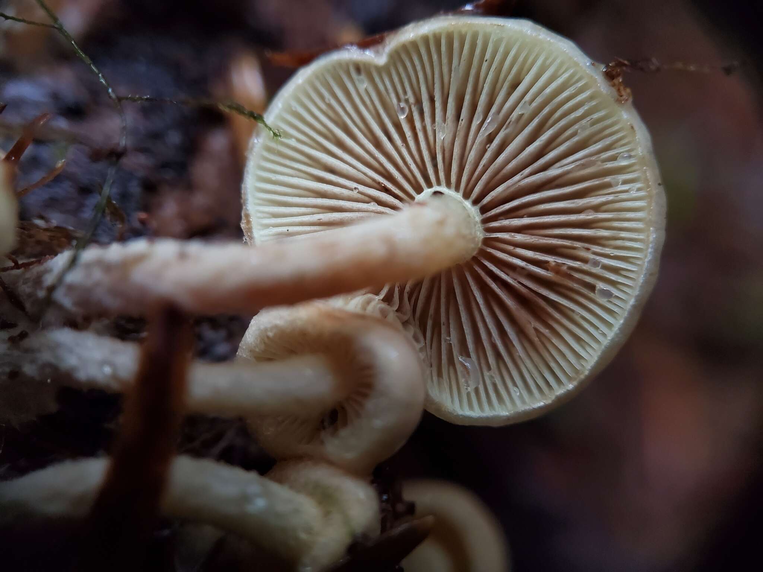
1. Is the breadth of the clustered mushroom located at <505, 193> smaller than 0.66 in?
No.
